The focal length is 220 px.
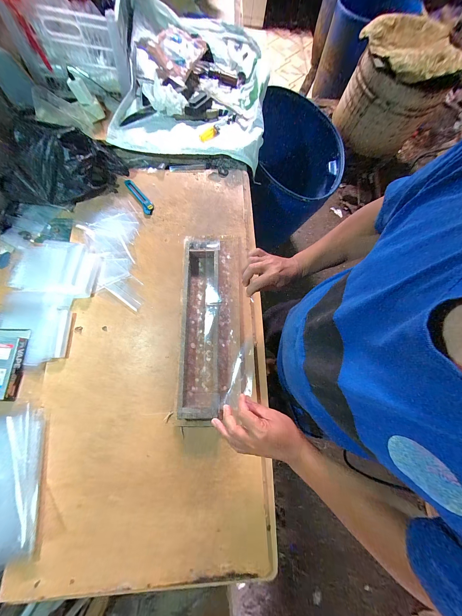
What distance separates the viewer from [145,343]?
0.551 meters

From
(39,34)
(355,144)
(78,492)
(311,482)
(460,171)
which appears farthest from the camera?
(355,144)

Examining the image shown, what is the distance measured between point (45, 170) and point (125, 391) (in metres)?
0.619

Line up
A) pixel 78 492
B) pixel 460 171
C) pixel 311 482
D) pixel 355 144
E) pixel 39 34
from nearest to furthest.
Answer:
pixel 460 171
pixel 311 482
pixel 78 492
pixel 39 34
pixel 355 144

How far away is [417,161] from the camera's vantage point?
1.789 metres

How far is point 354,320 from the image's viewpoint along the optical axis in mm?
268

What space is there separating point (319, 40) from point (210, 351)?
2647mm

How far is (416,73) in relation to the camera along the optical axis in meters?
1.104

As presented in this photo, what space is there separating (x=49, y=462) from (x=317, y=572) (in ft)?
4.963

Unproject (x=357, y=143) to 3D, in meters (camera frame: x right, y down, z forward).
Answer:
(0.851, -1.105, 1.456)

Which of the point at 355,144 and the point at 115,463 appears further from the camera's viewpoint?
the point at 355,144

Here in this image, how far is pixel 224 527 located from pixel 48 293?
66.8cm

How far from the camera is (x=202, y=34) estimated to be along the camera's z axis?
753mm

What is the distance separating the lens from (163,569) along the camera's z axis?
1.393 feet

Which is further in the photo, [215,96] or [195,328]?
[215,96]

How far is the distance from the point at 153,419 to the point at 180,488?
15.0 cm

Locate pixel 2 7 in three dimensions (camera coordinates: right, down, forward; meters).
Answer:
(-0.531, -0.699, 0.505)

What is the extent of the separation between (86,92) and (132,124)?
0.410 feet

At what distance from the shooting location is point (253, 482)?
1.564 ft

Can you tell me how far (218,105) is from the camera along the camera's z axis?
0.721m

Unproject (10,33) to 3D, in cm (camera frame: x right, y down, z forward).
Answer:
(-55.3, -69.0, 54.5)

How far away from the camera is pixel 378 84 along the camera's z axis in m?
1.181

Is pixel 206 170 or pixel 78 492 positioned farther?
pixel 206 170
